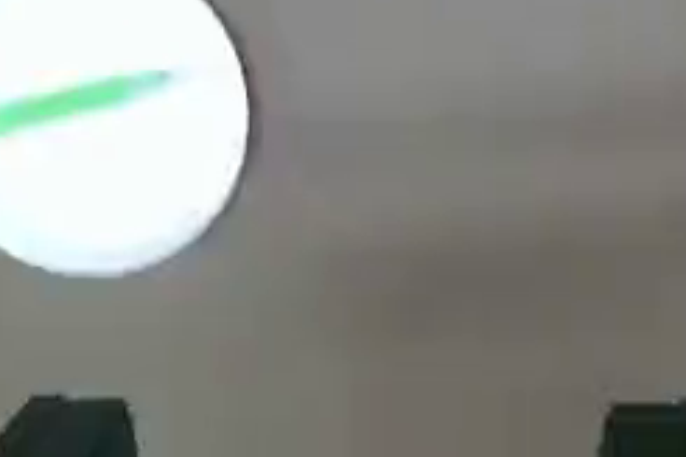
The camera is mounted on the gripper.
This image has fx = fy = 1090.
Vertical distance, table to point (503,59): 0 millimetres
